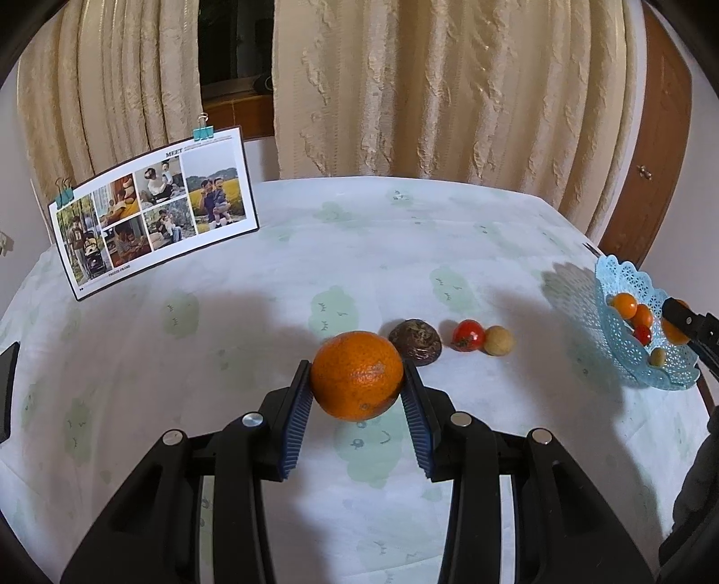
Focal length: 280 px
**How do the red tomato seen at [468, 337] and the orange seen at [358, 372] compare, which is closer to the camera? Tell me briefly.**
Looks like the orange.

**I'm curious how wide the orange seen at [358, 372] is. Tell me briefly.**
About 1.4in across.

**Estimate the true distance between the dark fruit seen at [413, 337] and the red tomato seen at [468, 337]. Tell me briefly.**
Around 1.8in, point to point.

